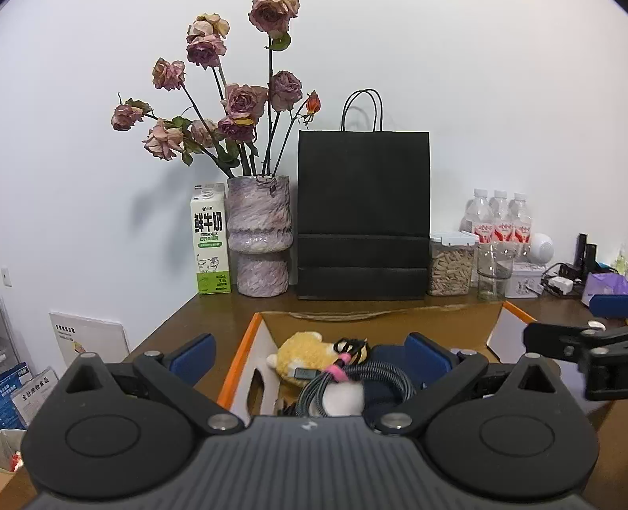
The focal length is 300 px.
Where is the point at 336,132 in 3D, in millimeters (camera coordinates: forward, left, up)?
(530, -43, 233)

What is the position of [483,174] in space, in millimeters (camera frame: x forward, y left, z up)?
(613, -410, 196)

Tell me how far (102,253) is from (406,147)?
860mm

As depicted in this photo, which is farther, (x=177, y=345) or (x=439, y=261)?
(x=439, y=261)

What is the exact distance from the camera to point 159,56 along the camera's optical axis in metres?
0.590

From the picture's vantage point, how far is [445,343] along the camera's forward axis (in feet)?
1.155

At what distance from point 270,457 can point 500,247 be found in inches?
27.22

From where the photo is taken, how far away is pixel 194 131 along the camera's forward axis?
536 mm

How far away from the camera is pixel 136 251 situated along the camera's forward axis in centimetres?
71.7

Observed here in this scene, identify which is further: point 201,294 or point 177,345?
point 201,294

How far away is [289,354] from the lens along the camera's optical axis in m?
0.289

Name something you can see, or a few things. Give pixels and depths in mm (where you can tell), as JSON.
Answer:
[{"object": "seed jar", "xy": [451, 263], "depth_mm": 557}, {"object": "yellow plush toy", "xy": [303, 347], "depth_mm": 292}, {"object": "black paper bag", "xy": [362, 215], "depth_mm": 550}, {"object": "open cardboard box", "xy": [382, 316], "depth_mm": 343}, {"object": "milk carton", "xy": [210, 238], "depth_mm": 590}, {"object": "coiled grey cable", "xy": [380, 371]}]

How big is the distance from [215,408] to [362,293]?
524mm

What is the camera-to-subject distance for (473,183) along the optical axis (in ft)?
2.034

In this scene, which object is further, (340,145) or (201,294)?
(201,294)

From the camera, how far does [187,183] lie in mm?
668

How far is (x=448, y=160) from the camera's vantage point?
24.19 inches

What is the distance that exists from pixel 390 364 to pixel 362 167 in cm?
39.7
